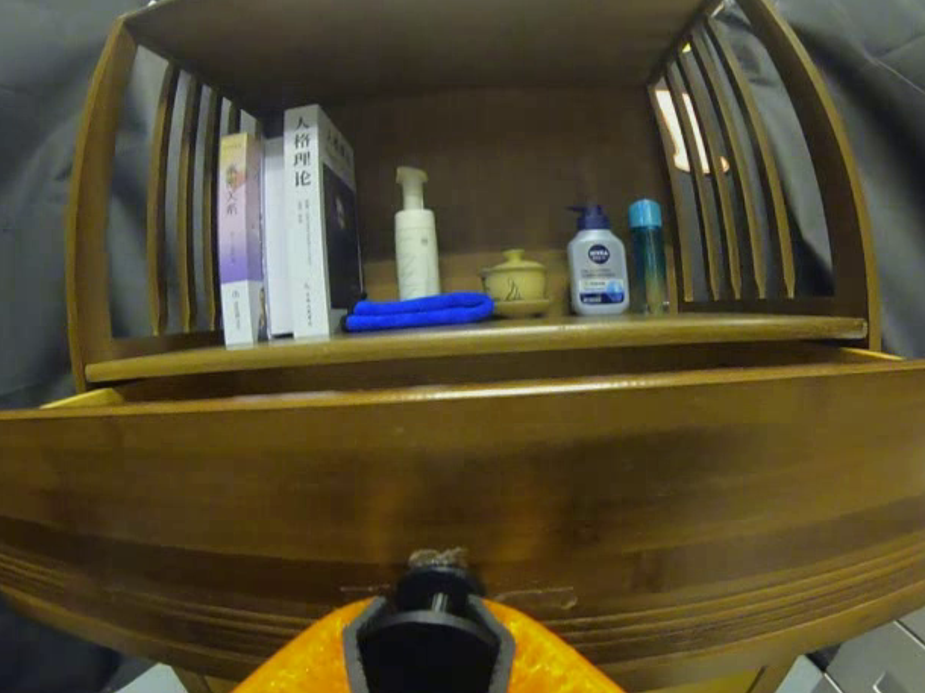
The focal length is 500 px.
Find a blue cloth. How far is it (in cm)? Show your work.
Location: (445, 308)
Endpoints: (347, 317), (493, 304)
Apparent size = sqrt((493 - 347)^2 + (317 - 304)^2) = 147 px
True size ≈ 13.4 cm
Depth = focal length * true size / apparent size = 500 * 13.4 / 147 = 45.6 cm
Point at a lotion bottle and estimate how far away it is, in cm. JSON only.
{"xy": [417, 255], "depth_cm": 48.8}
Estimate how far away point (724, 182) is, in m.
0.378
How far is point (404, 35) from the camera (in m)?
0.380
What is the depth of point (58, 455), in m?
0.164
